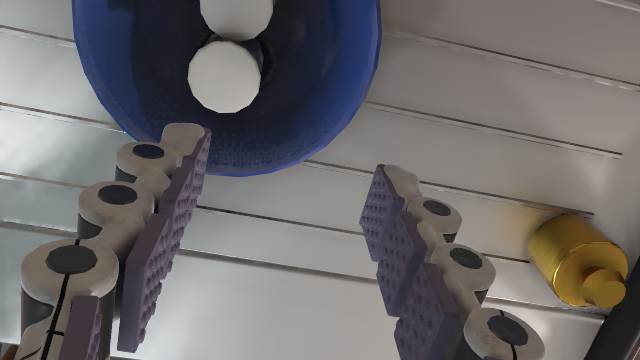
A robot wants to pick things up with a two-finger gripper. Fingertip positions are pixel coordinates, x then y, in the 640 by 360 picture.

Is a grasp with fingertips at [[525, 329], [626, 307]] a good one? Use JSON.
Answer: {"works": false, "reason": "misses"}

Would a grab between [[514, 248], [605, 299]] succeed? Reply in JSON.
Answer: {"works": true}

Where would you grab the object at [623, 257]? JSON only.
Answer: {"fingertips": [[532, 296], [623, 223]]}

